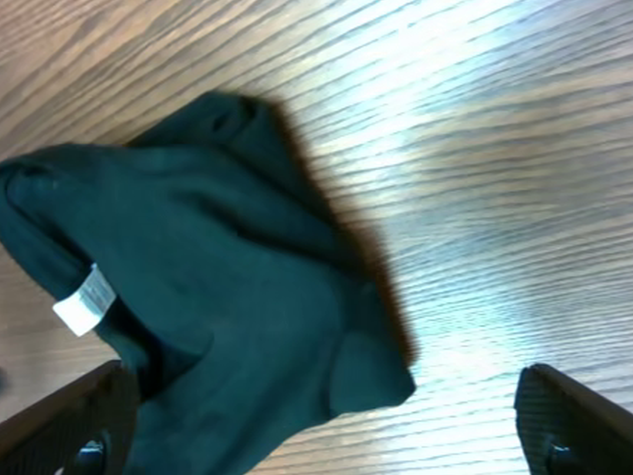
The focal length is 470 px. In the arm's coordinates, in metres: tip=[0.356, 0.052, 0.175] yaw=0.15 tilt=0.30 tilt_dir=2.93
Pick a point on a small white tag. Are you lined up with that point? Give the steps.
Small white tag: at (81, 310)
Going straight down, the gripper lands at: (418, 178)
Gap right in the picture ≈ -0.183 m
Gap up in the picture ≈ -0.076 m
Picture right, in the arm's axes = (cos(yaw), sin(yaw)) = (cos(0.15), sin(0.15)) = (0.989, 0.149)
Picture up, in the arm's axes = (-sin(yaw), cos(yaw)) = (-0.149, 0.989)
Move = gap right * picture right + gap up * picture up = -0.183 * (0.989, 0.149) + (-0.076) * (-0.149, 0.989) = (-0.170, -0.102) m
Goal = tip + move = (0.356, 0.052) + (-0.170, -0.102) = (0.186, -0.050) m
Length of the move = sqrt((-0.170)^2 + (-0.102)^2) = 0.198 m
Lined up (within 0.02 m)? 0.198 >= 0.02, so no
